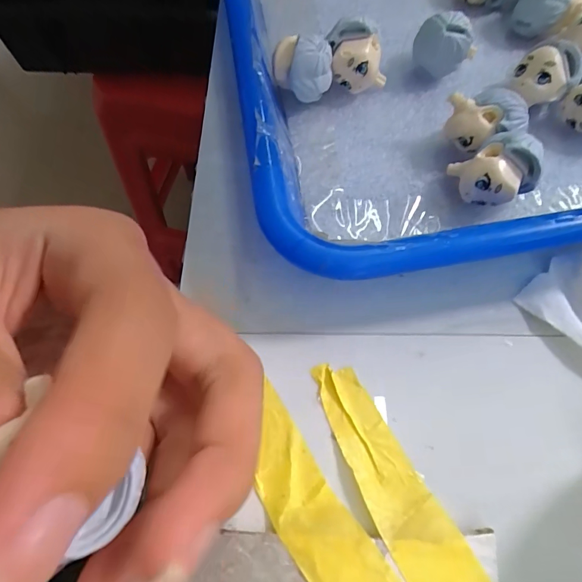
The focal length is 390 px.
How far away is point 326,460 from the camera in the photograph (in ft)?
0.395

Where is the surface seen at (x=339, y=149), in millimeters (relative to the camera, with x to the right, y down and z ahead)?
(20, -59, 162)

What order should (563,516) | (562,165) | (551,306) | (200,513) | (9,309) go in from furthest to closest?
(562,165)
(551,306)
(563,516)
(9,309)
(200,513)

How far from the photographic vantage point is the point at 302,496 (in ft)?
0.379

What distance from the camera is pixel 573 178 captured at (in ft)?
0.513

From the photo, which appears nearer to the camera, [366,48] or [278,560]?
[278,560]

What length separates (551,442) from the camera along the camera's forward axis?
0.408 feet

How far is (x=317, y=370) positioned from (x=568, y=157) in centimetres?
13.7

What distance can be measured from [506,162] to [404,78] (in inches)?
2.81

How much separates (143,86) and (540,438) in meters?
0.691

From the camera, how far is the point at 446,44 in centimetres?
16.0

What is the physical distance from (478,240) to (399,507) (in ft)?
0.273

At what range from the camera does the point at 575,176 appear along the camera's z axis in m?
0.157

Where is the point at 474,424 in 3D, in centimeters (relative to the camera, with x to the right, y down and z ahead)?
(6.0, 4.4, 12.8)

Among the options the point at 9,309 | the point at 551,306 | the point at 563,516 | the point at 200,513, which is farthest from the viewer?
the point at 551,306

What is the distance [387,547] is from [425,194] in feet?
0.393

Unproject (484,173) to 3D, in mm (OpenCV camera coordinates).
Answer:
(67, -41, 134)

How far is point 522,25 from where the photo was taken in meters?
0.185

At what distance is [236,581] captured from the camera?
105 millimetres

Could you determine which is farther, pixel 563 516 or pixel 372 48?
pixel 372 48

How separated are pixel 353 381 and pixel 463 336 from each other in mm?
44

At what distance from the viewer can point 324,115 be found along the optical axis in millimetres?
168

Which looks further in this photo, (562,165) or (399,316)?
(562,165)
